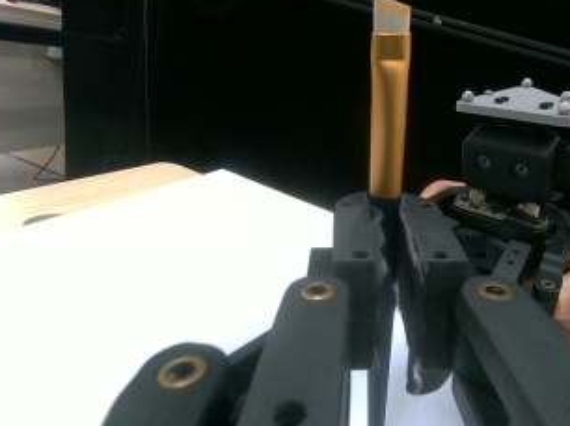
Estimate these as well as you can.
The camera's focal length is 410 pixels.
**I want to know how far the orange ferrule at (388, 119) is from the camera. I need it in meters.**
0.094 meters

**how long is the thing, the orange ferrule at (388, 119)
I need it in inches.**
1.5 inches

